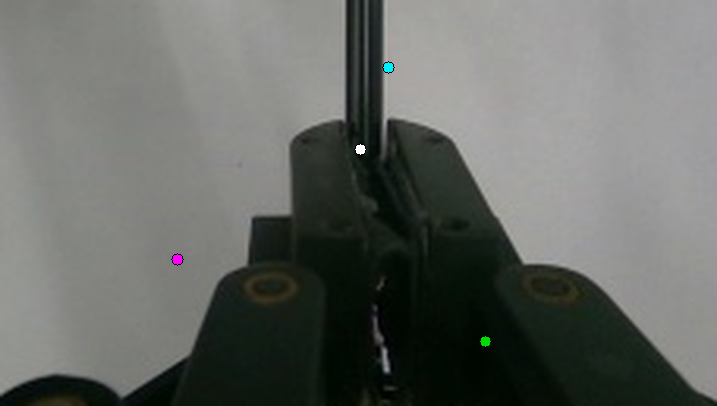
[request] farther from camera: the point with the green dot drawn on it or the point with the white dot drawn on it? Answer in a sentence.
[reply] the point with the white dot drawn on it
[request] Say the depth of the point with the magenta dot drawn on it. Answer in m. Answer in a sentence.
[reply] It's 0.195m away.
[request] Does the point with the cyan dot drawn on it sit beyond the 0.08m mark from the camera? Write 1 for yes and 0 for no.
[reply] 1
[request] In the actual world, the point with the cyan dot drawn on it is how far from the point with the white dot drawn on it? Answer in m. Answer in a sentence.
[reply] My estimate is 0.091m.
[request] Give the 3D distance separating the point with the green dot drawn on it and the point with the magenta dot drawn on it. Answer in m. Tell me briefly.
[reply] About 0.134m.
